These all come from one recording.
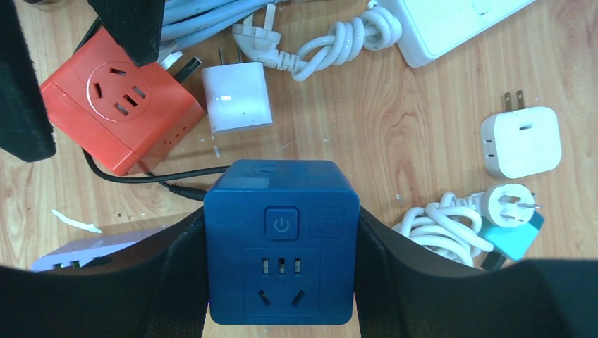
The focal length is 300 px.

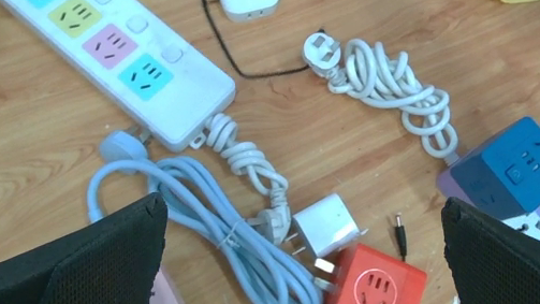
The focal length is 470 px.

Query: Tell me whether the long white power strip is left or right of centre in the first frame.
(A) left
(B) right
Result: B
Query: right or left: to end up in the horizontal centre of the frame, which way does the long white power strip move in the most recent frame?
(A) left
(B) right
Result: B
